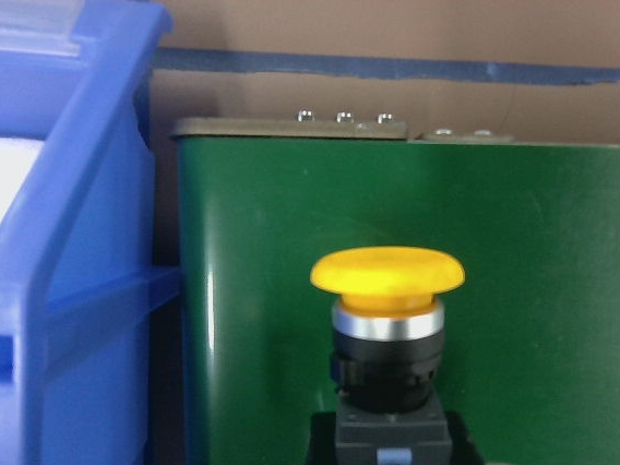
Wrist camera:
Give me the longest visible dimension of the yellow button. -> 38 millimetres
